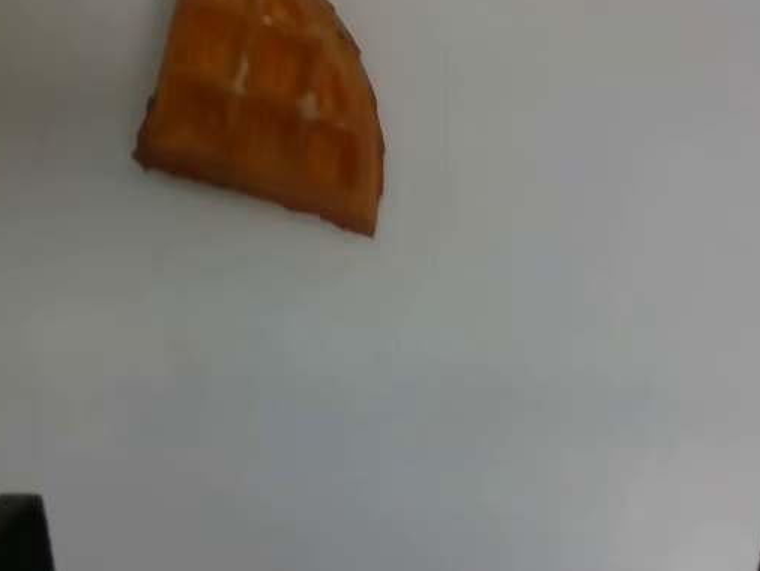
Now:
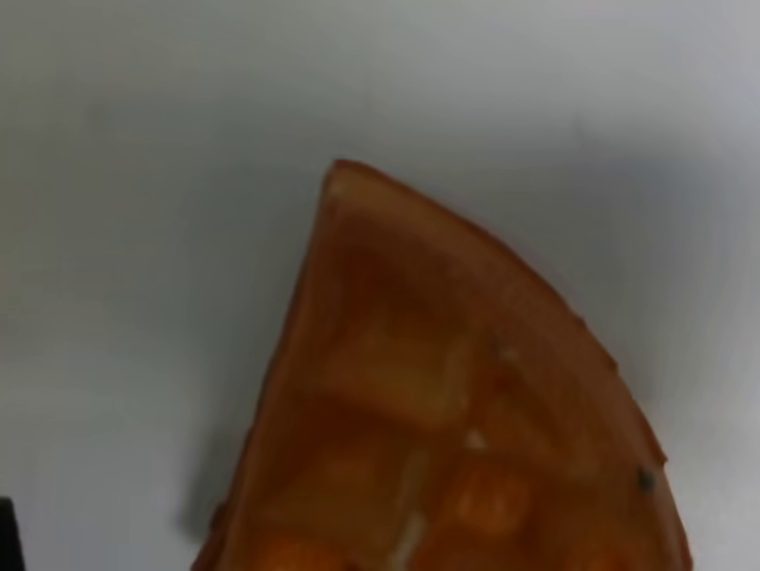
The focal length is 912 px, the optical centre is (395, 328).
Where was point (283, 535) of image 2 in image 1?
[183, 78]
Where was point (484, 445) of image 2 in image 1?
[271, 22]
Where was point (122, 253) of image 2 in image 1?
out of view
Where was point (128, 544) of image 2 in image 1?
[99, 152]
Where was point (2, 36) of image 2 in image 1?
out of view
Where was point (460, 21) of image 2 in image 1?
out of view
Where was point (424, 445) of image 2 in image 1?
[245, 26]
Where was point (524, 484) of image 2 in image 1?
[290, 39]
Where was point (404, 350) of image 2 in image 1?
out of view
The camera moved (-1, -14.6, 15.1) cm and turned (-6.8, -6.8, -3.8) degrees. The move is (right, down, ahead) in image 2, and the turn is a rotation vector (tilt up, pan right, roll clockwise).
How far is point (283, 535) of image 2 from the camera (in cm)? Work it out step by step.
Same point in image 1: (183, 78)
Lens distortion: small
Corrected for the turn = (183, 78) rotated by (6.8, 6.8, 3.8) degrees = (309, -47)
Disparity in y = -47 - 535 = -582 px
Pixels from centre = -47 - 328 = -375 px
Depth = (focal length × move down - pixels from centre × move ahead) / disparity = (912 × (-14.6) - (-375) × 15.1) / (-582) = (-13315.2 - (-5662.5)) / (-582) = -7652.7 / (-582) = 13.1 cm
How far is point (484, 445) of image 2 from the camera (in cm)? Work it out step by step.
Same point in image 1: (271, 22)
Lens distortion: small
Corrected for the turn = (271, 22) rotated by (6.8, 6.8, 3.8) degrees = (402, -105)
Disparity in y = -105 - 445 = -550 px
Pixels from centre = -105 - 328 = -433 px
Depth = (focal length × move down - pixels from centre × move ahead) / disparity = (912 × (-14.6) - (-433) × 15.1) / (-550) = (-13315.2 - (-6538.3)) / (-550) = -6776.9 / (-550) = 12.3 cm
